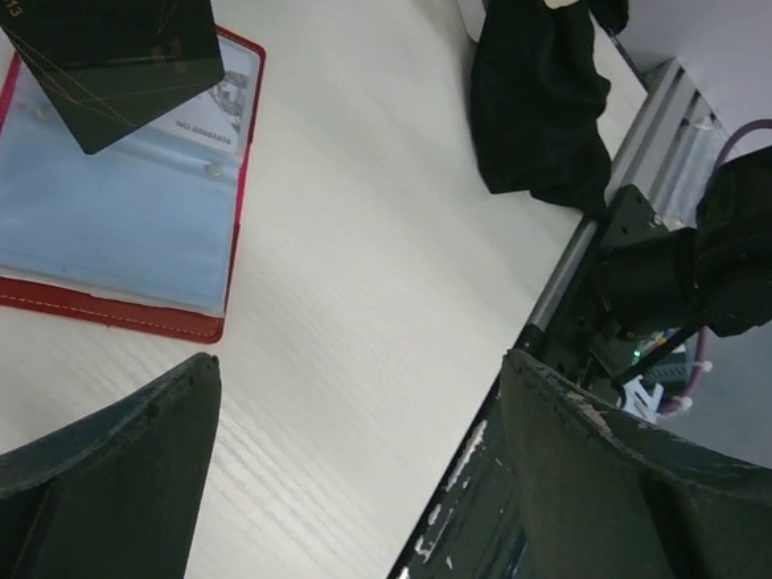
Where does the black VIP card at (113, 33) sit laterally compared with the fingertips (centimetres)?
left by 6.5

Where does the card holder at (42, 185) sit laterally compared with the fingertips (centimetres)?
left by 12.3

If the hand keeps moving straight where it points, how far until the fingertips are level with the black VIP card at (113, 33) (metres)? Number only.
0.069

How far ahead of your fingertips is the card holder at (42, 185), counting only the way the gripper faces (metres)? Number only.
0.093

